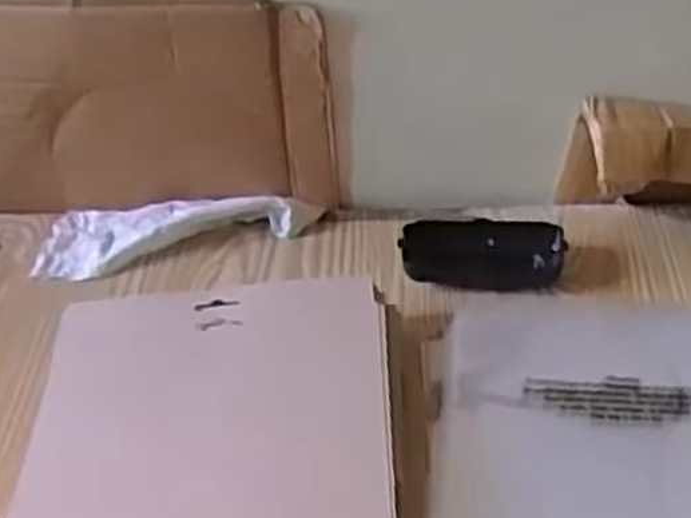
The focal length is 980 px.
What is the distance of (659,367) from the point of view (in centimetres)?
59.2

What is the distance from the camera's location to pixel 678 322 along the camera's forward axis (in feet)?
2.050

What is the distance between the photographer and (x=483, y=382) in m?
0.593

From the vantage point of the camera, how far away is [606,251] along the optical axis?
68.5 cm

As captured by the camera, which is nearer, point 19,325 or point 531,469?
point 531,469

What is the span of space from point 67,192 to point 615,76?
441mm

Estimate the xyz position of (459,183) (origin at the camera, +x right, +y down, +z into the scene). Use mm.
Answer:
(98, -65, 835)

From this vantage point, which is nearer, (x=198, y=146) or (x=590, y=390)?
(x=590, y=390)

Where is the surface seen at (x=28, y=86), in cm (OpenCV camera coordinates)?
(-22.8, -12.5, 71.4)

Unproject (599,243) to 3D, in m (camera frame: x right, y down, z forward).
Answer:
(0.181, -0.011, 0.691)

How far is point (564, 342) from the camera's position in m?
0.619

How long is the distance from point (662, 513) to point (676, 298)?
0.181 metres

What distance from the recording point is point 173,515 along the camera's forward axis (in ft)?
1.801

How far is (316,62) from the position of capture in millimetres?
681

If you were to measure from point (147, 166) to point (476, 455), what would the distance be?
35.6 centimetres

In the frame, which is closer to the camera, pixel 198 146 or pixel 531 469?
pixel 531 469

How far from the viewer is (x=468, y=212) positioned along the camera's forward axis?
29.35 inches

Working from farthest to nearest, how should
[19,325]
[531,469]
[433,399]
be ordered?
[19,325] → [433,399] → [531,469]

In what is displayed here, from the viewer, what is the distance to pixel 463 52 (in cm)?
79.7

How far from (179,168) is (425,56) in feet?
0.732

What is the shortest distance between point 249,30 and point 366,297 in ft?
0.679

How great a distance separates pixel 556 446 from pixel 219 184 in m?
0.344

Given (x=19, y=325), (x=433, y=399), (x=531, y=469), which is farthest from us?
(x=19, y=325)
